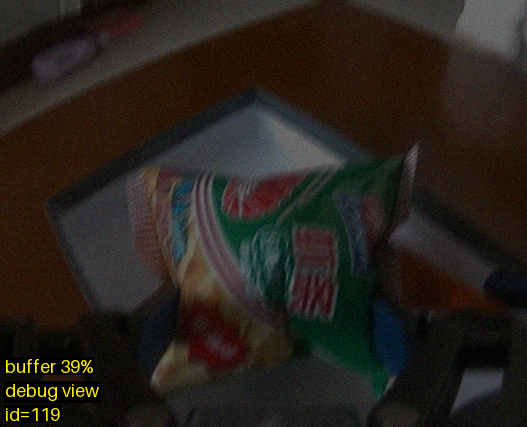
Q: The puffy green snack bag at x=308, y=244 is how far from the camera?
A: 12.1 centimeters
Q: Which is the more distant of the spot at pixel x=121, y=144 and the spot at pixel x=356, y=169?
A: the spot at pixel x=121, y=144
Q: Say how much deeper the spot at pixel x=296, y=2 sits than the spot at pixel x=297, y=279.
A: 163.2 centimeters
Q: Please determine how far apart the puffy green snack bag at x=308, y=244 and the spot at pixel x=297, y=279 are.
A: 1.2 centimeters
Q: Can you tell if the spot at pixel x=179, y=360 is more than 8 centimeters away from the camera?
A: yes
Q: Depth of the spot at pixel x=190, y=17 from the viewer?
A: 171.5 centimeters
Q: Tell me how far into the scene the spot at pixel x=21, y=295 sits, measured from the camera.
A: 24.9 centimeters
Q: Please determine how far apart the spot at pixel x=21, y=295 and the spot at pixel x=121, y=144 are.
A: 15.8 centimeters
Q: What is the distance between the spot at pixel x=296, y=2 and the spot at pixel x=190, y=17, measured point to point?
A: 49.2 centimeters
